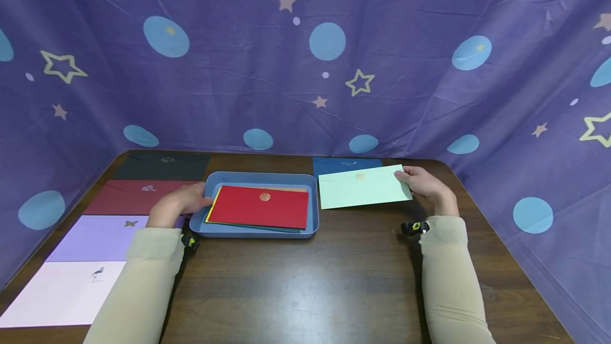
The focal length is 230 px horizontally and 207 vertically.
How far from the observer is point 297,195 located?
0.578 m

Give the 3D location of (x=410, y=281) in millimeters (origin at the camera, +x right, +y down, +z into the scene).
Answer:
(200, 246, 462)

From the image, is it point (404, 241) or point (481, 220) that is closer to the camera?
point (404, 241)

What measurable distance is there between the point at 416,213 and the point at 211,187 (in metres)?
0.521

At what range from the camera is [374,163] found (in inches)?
28.76

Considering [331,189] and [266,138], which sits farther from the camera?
[266,138]

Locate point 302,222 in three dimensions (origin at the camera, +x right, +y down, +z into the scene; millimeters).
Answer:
(-22, 128, 526)

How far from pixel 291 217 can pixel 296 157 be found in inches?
9.74

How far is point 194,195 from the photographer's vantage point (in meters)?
0.451

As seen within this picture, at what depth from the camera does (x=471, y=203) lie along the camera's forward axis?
63.7cm

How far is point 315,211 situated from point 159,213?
1.045ft

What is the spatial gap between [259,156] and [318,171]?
194mm

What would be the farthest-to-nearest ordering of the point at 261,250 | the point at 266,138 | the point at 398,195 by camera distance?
the point at 266,138 → the point at 398,195 → the point at 261,250

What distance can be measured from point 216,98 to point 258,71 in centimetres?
12.7

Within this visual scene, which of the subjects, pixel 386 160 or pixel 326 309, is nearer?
pixel 326 309

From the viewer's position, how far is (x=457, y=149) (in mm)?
705

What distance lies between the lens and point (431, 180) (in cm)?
49.5

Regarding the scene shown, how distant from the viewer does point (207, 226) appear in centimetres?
49.1

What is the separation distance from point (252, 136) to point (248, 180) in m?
0.153

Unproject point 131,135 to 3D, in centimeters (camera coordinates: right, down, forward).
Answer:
(-49.3, -11.1, 62.1)

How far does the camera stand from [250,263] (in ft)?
1.505

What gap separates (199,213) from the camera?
493 millimetres

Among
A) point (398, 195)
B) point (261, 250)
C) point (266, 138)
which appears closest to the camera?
point (261, 250)
